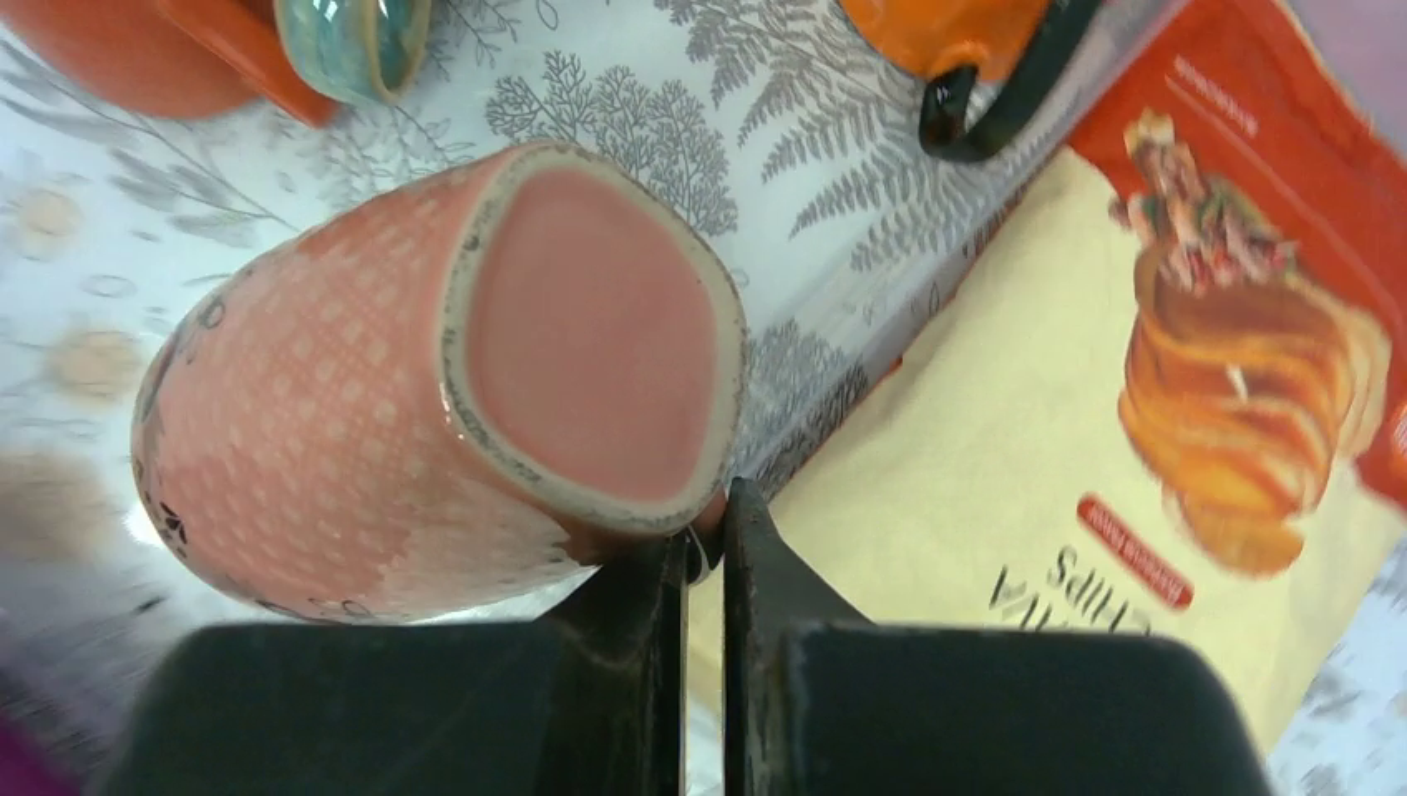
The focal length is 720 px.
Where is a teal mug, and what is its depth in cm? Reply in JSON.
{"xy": [354, 40], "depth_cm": 14.2}
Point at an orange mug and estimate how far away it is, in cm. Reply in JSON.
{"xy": [959, 42], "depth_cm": 19.5}
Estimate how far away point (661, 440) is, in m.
0.094
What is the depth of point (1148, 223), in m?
0.211
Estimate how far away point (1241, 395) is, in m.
0.216
